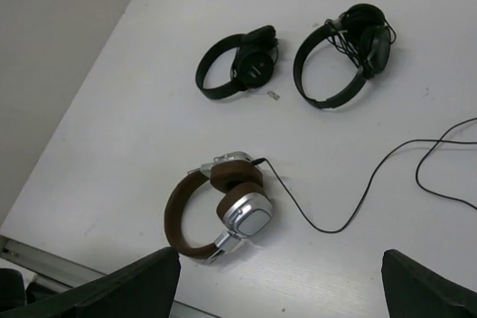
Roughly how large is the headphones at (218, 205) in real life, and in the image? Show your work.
Real span ≈ 18.2 cm
Edge pixels: (168, 239), (262, 176)
Apparent span = √((262 - 168)² + (239 - 176)²) = 113 px
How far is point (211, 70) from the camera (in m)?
0.72
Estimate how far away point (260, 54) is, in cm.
60.7
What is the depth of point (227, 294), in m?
0.52
